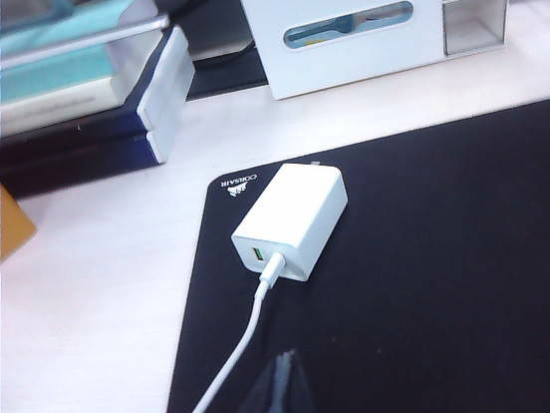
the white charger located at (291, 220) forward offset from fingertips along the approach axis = 15 cm
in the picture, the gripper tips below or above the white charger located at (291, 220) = below
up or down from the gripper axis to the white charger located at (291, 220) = down
